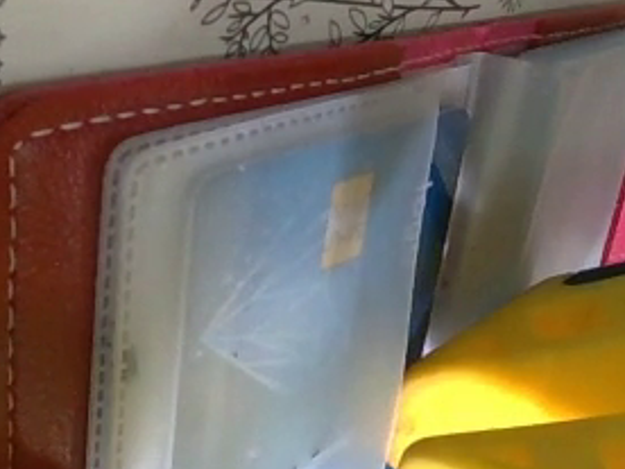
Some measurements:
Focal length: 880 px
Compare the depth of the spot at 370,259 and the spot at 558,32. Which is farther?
spot at 558,32
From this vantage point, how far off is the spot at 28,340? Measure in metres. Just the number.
0.077
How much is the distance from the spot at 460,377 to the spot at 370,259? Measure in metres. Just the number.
0.029
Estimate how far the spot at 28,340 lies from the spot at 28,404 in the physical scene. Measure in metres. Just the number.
0.007
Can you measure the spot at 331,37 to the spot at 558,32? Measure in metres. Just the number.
0.060
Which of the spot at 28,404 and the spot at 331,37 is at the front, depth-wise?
spot at 28,404
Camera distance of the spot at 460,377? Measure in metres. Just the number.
0.131
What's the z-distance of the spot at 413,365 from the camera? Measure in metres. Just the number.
0.137
